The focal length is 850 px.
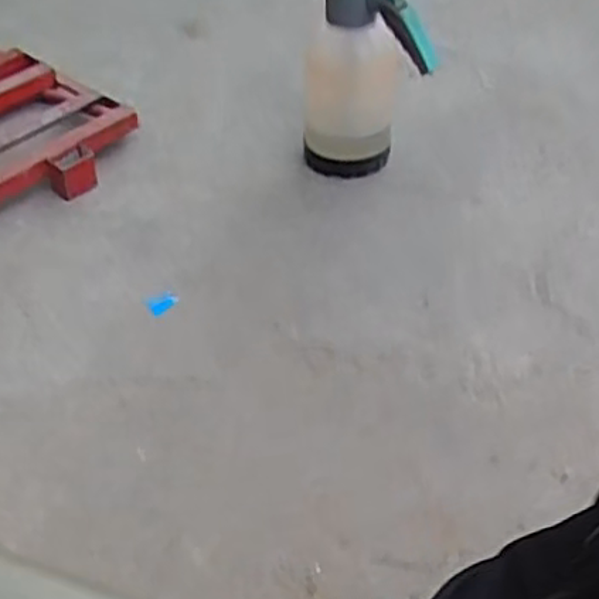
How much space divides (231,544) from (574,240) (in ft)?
2.170

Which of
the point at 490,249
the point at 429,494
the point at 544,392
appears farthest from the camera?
the point at 490,249

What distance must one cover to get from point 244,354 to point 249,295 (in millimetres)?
116

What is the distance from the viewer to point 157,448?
87.6cm

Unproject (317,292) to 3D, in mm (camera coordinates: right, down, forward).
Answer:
(23, -9, 1103)

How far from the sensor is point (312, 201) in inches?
49.70

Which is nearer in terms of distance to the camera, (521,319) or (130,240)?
(521,319)

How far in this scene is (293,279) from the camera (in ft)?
3.691

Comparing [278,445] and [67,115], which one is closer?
[278,445]

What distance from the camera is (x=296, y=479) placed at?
86.9cm

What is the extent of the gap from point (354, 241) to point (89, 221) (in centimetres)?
37.9

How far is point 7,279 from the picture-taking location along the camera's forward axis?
1081mm

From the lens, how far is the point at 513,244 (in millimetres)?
1149

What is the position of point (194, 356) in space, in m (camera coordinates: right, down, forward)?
(-0.122, 0.066, 0.982)

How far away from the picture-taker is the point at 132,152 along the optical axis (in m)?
1.316

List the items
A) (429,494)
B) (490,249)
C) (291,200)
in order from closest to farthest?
(429,494) → (490,249) → (291,200)

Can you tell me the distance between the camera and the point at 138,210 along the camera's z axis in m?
1.251

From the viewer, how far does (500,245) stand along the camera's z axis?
115.0 centimetres

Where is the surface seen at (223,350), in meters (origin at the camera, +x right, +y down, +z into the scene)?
(-0.090, 0.060, 1.002)

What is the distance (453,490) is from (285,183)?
0.594 meters

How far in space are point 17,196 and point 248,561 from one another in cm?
67.0

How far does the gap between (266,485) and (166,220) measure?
1.679 ft

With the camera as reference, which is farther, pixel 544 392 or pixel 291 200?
pixel 291 200
